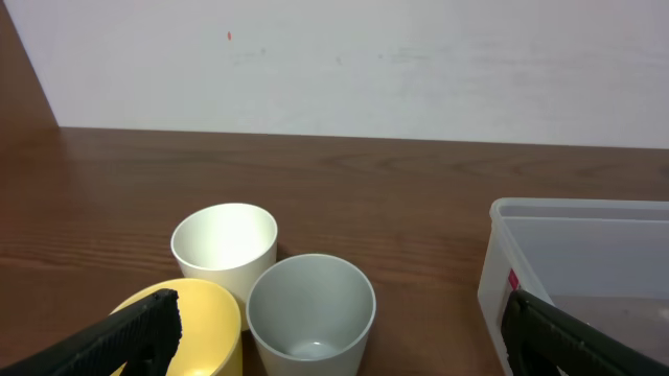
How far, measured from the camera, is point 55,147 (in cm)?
56.0

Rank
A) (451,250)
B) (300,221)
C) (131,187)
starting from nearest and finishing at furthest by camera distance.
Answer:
1. (451,250)
2. (300,221)
3. (131,187)

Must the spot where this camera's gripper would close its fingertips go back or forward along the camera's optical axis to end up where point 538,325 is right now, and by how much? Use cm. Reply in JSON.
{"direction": "back", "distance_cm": 1.7}

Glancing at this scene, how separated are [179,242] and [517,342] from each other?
0.228 metres

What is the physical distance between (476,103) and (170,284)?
524 millimetres

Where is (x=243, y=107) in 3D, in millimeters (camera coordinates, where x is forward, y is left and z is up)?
(589, 163, 141)

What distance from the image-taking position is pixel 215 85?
572 millimetres

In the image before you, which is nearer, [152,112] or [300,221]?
[300,221]

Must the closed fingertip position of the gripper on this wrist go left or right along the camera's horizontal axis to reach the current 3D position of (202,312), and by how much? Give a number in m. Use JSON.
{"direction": "left", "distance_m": 0.086}

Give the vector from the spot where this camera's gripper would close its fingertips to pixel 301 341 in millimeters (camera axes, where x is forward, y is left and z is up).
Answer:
(168, 27, -85)

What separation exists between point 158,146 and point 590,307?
0.618 m

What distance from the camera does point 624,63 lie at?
1.688 feet

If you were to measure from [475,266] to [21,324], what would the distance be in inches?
16.00

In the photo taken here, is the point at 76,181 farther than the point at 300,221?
Yes

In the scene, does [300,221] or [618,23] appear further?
[618,23]

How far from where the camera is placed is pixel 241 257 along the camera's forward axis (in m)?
0.295

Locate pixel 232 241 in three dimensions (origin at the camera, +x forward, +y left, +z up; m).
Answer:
(0.289, 0.089, -0.046)

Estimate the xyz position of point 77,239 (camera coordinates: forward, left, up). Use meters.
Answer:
(0.368, 0.284, -0.056)

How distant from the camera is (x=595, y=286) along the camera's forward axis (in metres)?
0.303

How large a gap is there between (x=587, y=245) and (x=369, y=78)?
0.385 meters

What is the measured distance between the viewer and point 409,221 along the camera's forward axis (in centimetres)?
40.5

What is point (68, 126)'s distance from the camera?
636 mm

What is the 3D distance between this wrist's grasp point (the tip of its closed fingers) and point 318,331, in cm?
18.5

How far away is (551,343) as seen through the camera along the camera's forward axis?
0.074 m

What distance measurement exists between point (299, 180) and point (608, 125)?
0.527 meters

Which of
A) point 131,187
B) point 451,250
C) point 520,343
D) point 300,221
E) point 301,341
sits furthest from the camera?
point 131,187

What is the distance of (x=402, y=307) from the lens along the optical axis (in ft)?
0.984
